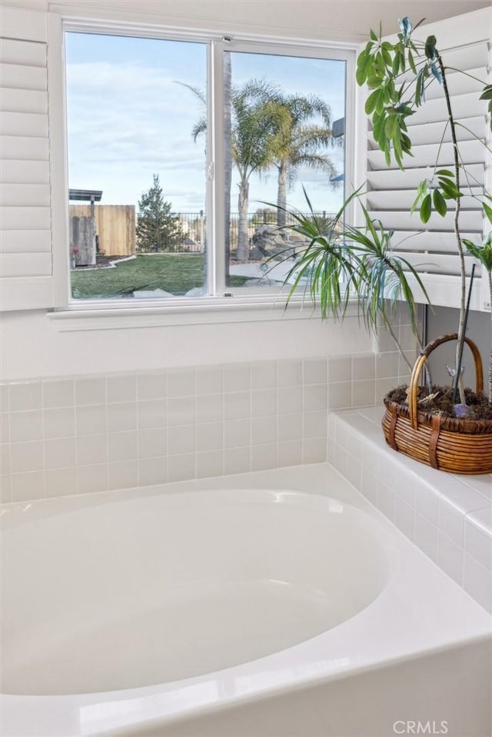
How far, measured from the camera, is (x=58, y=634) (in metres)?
2.16

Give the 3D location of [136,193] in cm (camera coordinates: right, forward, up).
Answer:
(-40, 242, 64)

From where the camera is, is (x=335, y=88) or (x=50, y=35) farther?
(x=335, y=88)

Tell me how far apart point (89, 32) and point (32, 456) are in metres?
1.48

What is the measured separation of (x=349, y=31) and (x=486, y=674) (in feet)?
7.11

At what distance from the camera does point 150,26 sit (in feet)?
7.52

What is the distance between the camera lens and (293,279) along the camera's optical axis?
2.65m

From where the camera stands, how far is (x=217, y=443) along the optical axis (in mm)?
2535

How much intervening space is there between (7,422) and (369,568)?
130 centimetres

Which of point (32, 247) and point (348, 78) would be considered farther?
point (348, 78)

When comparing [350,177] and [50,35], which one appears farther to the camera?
[350,177]

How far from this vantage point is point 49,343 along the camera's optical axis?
7.53 feet

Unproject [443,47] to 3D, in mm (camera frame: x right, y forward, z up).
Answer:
(631, 2121, 1025)

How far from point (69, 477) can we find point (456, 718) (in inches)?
56.9

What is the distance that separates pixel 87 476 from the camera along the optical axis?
2400 mm

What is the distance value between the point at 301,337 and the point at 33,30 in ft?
4.55

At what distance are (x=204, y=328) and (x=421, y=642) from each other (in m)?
1.33

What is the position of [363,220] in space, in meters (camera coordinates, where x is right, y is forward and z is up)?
(0.46, 2.58, 0.58)

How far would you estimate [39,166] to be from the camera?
7.06ft

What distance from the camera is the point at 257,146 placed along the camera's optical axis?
253 centimetres

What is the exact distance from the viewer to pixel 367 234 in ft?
8.36
